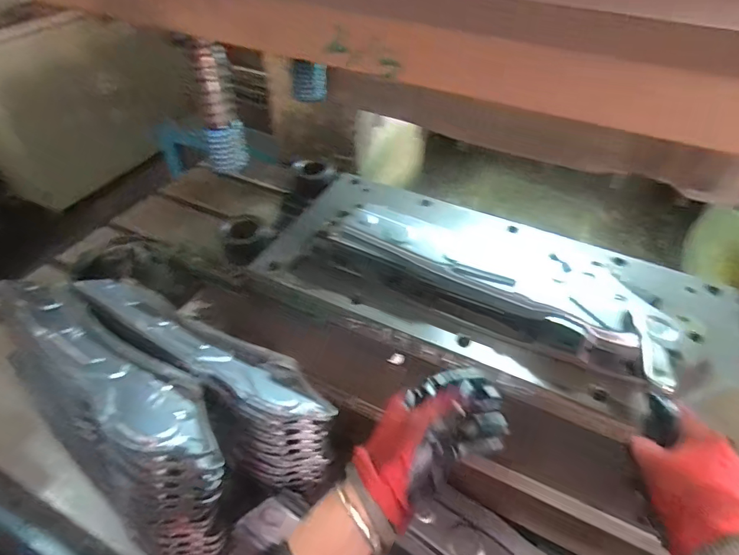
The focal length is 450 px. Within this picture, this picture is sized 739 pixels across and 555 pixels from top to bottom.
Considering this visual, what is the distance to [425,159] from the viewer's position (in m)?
1.531

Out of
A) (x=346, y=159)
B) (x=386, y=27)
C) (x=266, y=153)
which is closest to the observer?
(x=386, y=27)

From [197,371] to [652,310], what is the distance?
566 millimetres

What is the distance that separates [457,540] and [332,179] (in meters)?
0.585

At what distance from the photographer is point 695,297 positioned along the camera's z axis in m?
0.610

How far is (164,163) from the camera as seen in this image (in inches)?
93.68

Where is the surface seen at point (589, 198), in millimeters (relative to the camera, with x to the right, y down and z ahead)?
(733, -264, 1484)

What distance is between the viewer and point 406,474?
1.149 ft

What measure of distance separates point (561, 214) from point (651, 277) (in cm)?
93.8

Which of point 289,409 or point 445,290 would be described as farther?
point 445,290

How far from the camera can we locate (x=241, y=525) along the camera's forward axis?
51.0 centimetres

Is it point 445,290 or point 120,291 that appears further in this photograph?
point 120,291

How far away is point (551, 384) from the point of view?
523mm

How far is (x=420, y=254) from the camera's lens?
60.5cm

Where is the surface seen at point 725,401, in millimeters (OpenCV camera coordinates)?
(391, 136, 490)

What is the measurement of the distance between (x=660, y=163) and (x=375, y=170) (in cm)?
90.9

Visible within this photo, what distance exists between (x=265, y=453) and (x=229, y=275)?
0.903 ft

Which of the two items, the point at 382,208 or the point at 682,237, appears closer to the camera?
the point at 382,208

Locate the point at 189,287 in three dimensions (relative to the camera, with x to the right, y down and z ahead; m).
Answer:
(-0.353, 0.020, 0.876)

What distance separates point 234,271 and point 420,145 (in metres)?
0.986

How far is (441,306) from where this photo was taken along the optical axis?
57.9 centimetres

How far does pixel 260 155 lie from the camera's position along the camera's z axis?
125.2 centimetres

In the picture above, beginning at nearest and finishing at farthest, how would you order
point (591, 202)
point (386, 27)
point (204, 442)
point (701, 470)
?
1. point (386, 27)
2. point (701, 470)
3. point (204, 442)
4. point (591, 202)
